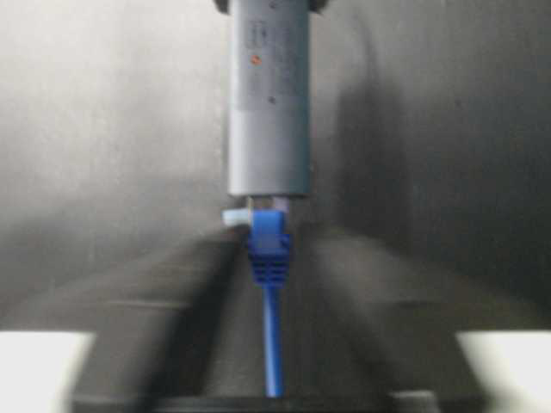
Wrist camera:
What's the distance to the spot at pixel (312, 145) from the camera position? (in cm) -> 23 cm
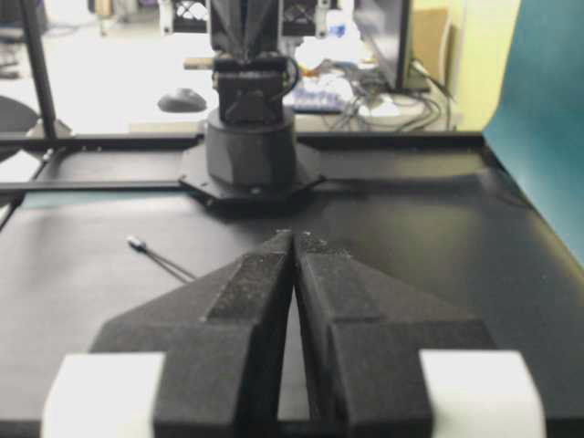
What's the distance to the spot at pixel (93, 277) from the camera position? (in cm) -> 63 cm
